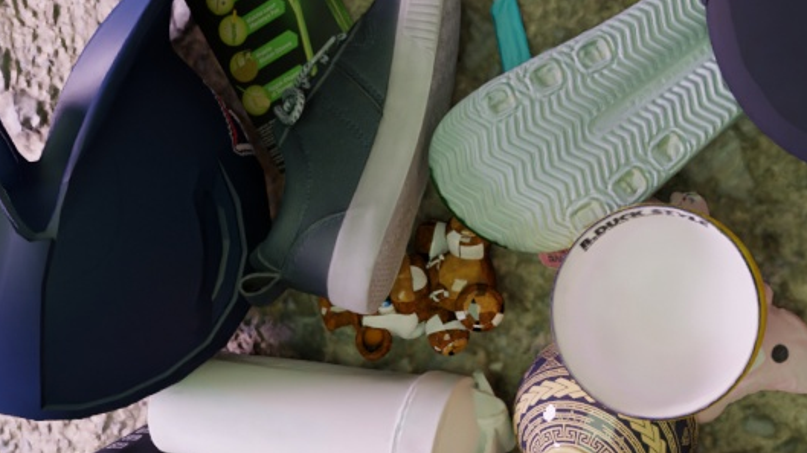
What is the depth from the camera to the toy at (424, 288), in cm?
85.3
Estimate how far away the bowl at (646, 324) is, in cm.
77.1
